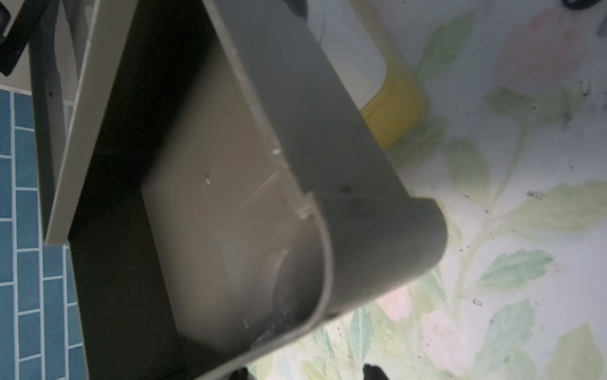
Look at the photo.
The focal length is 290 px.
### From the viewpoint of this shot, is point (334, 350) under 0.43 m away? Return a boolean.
True

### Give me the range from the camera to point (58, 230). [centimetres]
About 16.6 cm.

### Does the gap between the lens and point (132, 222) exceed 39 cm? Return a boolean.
False

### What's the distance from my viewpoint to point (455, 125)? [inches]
About 9.0 in.

